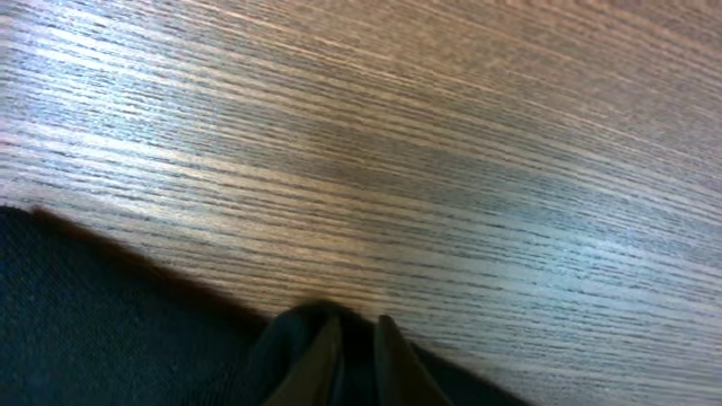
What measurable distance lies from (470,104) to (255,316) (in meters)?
0.081

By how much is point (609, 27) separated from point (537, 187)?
0.050 m

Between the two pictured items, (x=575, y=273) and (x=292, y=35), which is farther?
(x=575, y=273)

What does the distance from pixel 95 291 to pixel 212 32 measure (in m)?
0.068

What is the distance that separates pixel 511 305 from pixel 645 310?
5.2cm

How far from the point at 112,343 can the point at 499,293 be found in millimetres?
105

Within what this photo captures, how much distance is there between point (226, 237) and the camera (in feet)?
0.303

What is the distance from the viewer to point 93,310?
8.7 centimetres

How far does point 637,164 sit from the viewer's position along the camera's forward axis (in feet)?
0.372

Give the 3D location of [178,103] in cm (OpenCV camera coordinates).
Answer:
(-4.3, -2.4, 8.6)

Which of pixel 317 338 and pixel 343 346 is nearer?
pixel 317 338

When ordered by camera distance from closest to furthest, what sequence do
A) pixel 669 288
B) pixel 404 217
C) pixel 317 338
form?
1. pixel 317 338
2. pixel 404 217
3. pixel 669 288

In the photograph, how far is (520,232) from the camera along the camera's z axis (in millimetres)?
109

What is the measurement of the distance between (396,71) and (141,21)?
6.0cm

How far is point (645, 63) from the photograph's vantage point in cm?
10.9

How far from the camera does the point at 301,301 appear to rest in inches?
3.89

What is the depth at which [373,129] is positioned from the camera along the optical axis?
0.096 m

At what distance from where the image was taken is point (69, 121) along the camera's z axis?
82mm

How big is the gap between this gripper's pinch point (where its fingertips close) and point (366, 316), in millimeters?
9

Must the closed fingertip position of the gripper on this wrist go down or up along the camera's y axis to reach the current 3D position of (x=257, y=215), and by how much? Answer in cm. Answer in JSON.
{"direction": "up", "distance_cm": 3.1}

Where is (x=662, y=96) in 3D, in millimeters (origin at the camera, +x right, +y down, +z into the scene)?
(93, -33, 111)

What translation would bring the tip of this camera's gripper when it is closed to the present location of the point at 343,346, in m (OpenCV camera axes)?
(-0.004, 0.007, 0.008)

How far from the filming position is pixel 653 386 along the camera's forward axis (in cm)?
12.9

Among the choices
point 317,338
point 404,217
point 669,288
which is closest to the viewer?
point 317,338

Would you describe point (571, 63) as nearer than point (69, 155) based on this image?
No

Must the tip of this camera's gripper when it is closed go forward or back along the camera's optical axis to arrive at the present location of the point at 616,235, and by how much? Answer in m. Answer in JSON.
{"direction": "forward", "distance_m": 0.020}

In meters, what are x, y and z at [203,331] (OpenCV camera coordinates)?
(-0.040, 0.032, 0.093)
